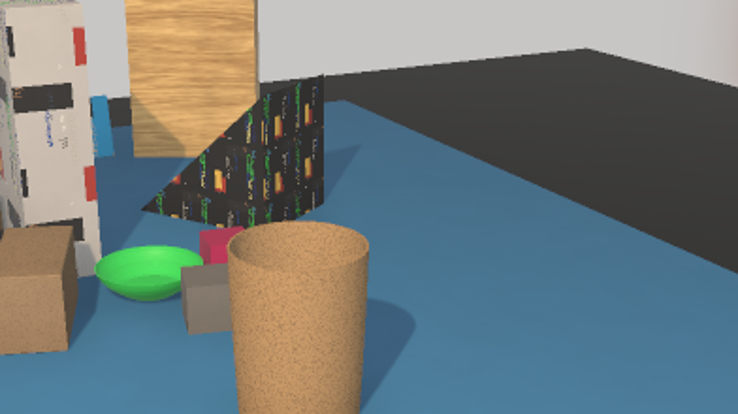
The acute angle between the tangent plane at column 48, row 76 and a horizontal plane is 90 degrees.
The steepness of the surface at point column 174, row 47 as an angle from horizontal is 90 degrees.
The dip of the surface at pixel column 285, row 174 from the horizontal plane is 90 degrees.
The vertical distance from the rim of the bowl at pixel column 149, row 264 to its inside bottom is 2.1 cm.
